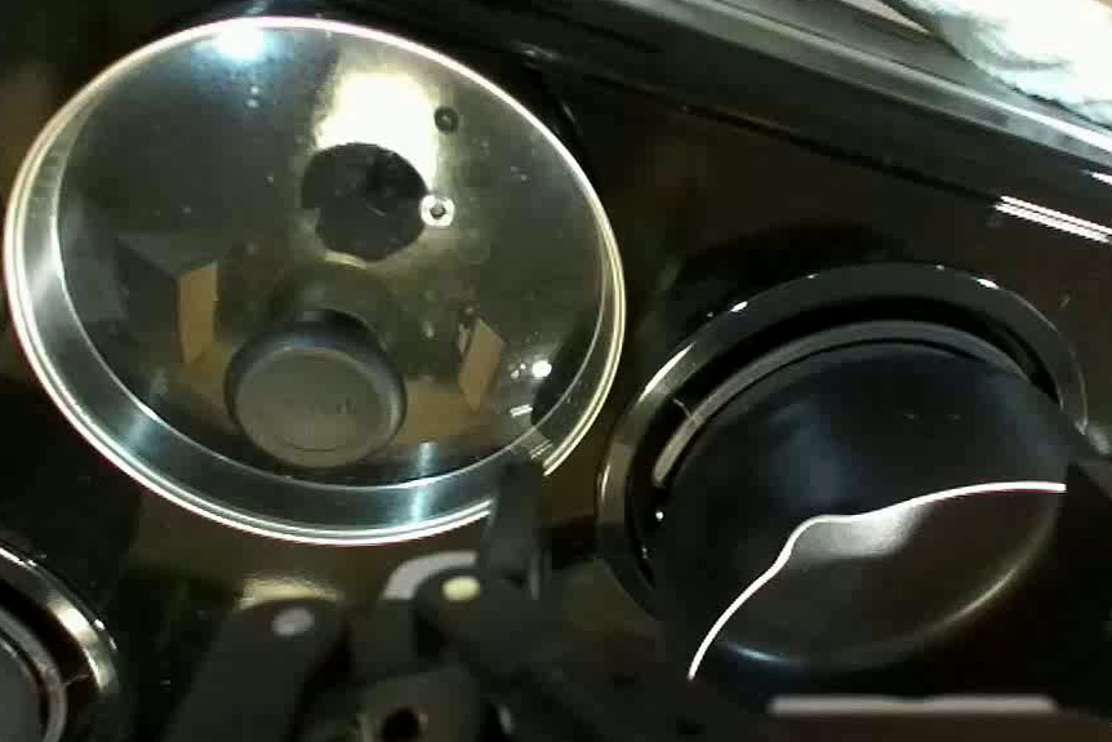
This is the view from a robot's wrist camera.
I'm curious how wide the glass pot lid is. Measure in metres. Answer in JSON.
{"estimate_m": 0.204}
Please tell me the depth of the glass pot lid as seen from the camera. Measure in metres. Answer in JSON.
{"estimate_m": 0.321}
